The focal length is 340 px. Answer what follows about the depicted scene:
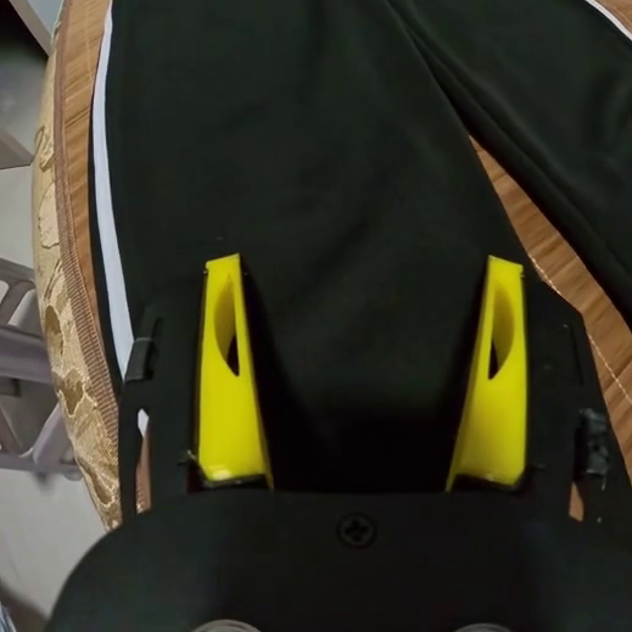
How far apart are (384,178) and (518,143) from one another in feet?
0.366

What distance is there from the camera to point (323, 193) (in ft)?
0.704

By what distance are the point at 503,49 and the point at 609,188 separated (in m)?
0.169

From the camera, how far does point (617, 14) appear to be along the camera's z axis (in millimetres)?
228

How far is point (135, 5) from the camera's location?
0.307 metres

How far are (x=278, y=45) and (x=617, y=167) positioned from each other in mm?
320

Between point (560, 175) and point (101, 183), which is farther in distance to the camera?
point (101, 183)

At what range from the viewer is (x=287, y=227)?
212 millimetres

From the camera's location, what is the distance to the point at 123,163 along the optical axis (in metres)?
0.243

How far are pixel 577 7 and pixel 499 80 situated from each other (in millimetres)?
240

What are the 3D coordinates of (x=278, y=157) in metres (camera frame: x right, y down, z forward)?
(-0.029, -0.111, 0.225)

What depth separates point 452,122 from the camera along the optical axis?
0.693ft

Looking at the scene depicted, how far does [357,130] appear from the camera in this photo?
220 millimetres

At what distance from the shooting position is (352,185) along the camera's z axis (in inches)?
8.37

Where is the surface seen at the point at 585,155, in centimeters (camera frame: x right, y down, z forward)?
(21.0, -12.0, 19.4)

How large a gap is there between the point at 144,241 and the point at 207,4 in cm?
31.4

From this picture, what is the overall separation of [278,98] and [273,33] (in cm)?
9.7

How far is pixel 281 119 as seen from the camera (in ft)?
0.760

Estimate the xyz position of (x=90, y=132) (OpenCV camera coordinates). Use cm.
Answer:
(-23.1, -17.0, 26.9)
